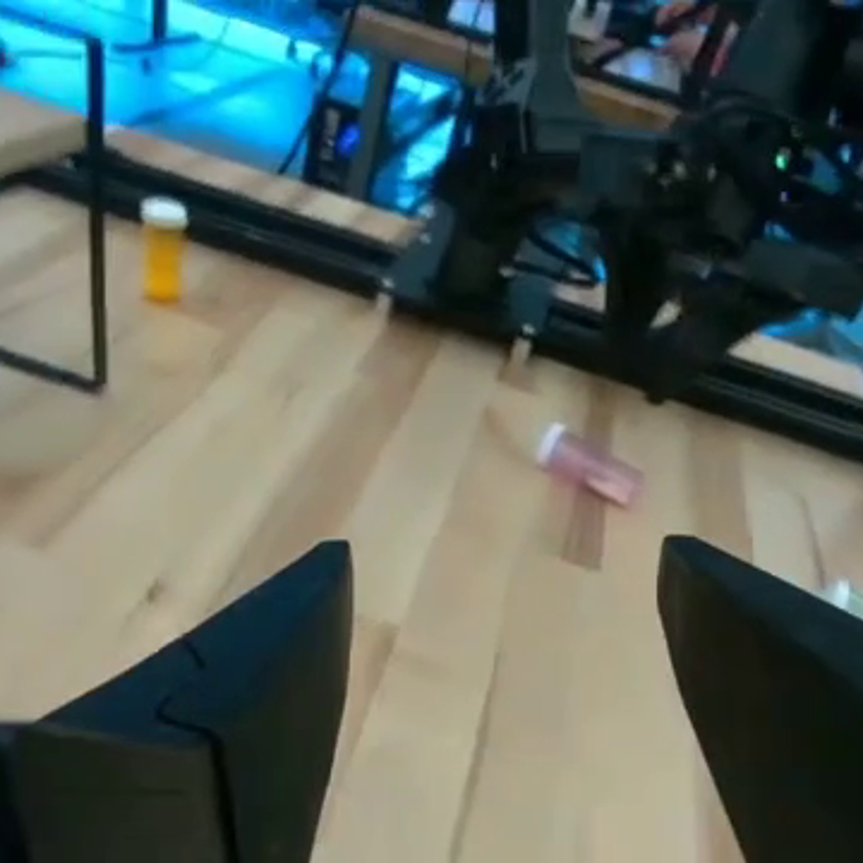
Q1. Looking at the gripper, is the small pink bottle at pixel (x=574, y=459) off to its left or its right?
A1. Right, judging by the image.

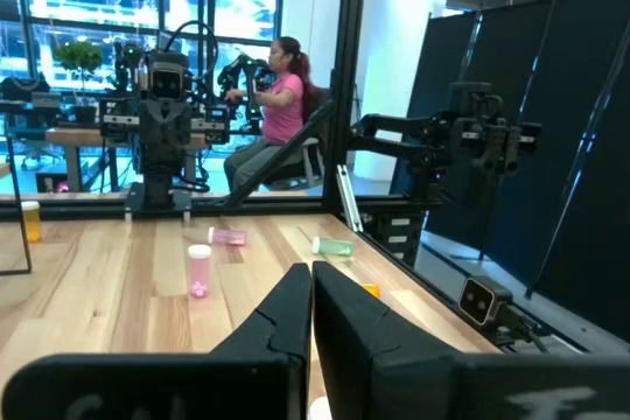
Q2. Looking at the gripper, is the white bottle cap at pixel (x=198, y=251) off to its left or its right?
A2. Left, judging by the image.

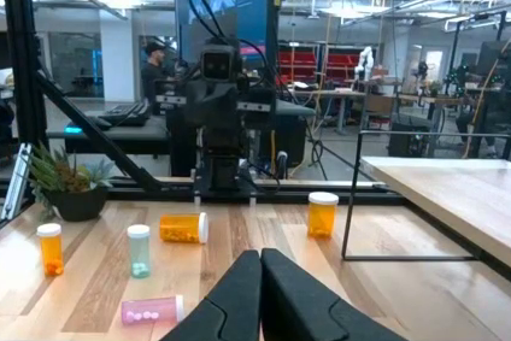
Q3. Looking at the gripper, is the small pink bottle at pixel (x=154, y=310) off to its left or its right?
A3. Left, judging by the image.

